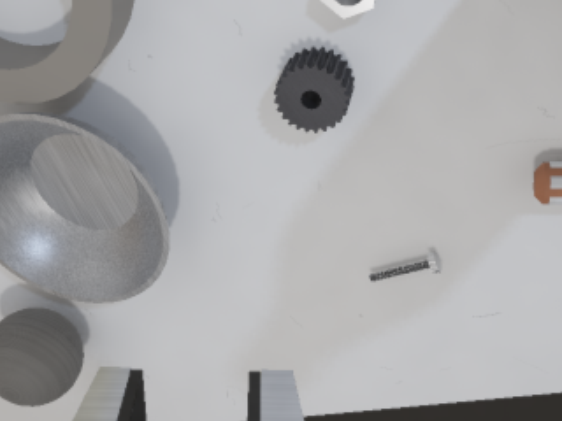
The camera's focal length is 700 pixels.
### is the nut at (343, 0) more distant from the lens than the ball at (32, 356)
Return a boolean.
False

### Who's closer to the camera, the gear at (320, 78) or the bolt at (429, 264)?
The gear

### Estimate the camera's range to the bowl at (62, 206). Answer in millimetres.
Approximately 348 mm

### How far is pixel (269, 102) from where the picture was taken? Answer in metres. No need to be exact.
Approximately 0.29 m

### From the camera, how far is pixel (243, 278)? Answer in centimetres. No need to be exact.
Approximately 36 cm

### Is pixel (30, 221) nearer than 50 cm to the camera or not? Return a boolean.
True

